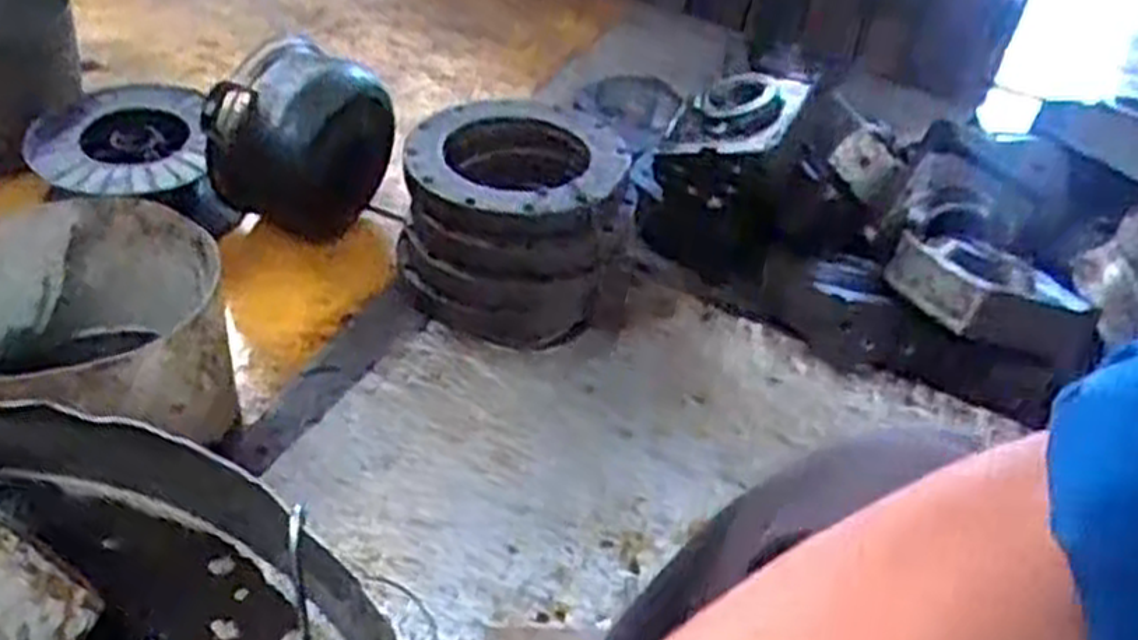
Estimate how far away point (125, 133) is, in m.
1.372
